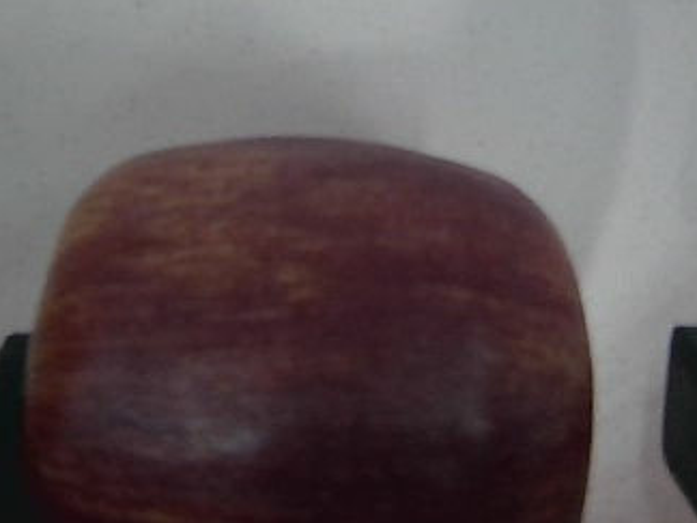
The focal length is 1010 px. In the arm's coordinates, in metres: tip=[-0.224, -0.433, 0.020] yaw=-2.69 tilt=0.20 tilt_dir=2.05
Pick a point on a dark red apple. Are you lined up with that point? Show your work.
Dark red apple: pixel (310, 362)
Spot straight below the gripper: (354, 281)
Offset right in the image ≈ -0.008 m
Offset up in the image ≈ 0.034 m (measured parallel to the ground, though from here the point appears below the landing spot)
Image right, in the arm's axes = (cos(yaw), sin(yaw)) = (cos(-2.69), sin(-2.69)) = (-0.900, -0.436)
Image up, in the arm's axes = (-sin(yaw), cos(yaw)) = (0.436, -0.900)
Move = offset right × image right + offset up × image up = -0.008 × (-0.900, -0.436) + 0.034 × (0.436, -0.900) = (0.022, -0.027) m
New position = tip + move = (-0.224, -0.433) + (0.022, -0.027) = (-0.202, -0.460) m
Distance to move = √(0.022² + (-0.027)²) = 0.035 m
Lined up (within 0.02 m)? 0.035 ≥ 0.02, so no
